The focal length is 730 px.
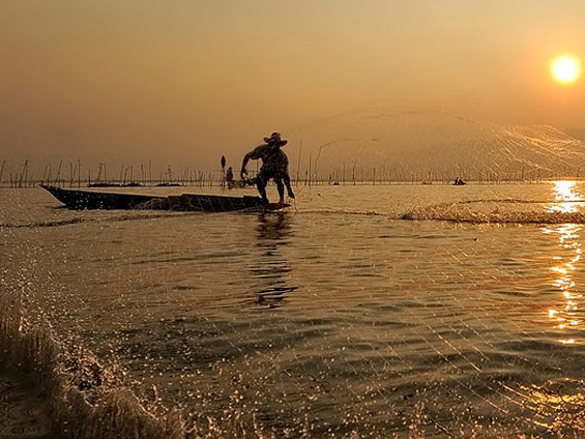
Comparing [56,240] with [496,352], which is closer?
[496,352]

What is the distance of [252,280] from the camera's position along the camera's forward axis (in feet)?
35.4

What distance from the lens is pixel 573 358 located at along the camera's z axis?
542 centimetres

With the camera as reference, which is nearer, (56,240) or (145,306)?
(145,306)

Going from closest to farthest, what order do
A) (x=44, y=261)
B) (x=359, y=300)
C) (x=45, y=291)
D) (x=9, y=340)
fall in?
(x=9, y=340) → (x=359, y=300) → (x=45, y=291) → (x=44, y=261)

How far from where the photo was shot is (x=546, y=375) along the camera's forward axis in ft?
16.4

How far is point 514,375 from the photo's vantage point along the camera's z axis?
503 cm

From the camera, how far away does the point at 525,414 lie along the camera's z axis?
4.20 meters

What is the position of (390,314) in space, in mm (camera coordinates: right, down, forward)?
(1036, 1000, 7649)

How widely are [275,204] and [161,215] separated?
4335 mm

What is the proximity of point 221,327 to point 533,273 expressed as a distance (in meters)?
5.34

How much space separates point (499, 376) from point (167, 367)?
2.56 m

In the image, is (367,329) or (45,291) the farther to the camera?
(45,291)

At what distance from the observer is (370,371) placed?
17.7 ft

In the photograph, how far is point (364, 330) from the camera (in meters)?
6.87

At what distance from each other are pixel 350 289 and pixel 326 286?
470 millimetres

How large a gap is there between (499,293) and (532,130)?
776 inches

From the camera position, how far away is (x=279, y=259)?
13.3 metres

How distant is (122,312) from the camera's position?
8418 millimetres

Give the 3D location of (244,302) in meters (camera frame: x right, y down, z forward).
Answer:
(-0.53, 0.98, 8.78)

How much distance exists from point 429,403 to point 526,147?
19774 mm

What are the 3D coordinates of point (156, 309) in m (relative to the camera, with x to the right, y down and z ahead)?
(-1.48, 1.00, 8.55)

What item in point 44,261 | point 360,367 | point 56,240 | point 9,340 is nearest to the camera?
point 360,367
